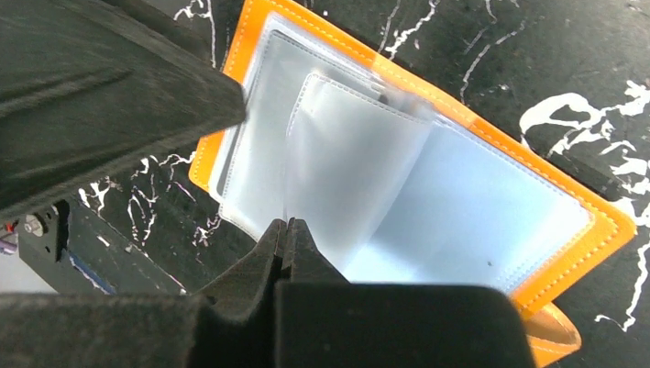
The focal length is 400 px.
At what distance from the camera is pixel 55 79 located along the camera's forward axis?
0.291ft

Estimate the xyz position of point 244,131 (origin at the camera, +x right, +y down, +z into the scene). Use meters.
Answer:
(-0.036, -0.023, 0.177)

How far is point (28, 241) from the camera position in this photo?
32.6 cm

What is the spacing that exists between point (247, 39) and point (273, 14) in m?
0.02

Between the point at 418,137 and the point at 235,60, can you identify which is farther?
the point at 235,60

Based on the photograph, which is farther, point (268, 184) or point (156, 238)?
point (156, 238)

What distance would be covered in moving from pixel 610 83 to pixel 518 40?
1.17 inches

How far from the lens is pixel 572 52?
0.409ft

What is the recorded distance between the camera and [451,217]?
0.15 metres

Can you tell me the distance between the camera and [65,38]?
0.285ft

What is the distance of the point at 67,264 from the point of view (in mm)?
316

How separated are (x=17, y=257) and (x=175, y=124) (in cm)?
36.1

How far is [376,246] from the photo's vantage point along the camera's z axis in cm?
16.8

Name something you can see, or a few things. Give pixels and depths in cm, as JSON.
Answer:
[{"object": "card holder", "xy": [601, 222], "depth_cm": 13.2}]

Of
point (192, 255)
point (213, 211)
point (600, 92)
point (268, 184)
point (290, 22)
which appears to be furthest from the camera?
point (192, 255)

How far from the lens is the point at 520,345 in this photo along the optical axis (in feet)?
0.10

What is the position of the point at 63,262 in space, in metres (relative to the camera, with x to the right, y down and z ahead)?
(-0.217, 0.065, 0.318)

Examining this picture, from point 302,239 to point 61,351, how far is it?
0.296ft
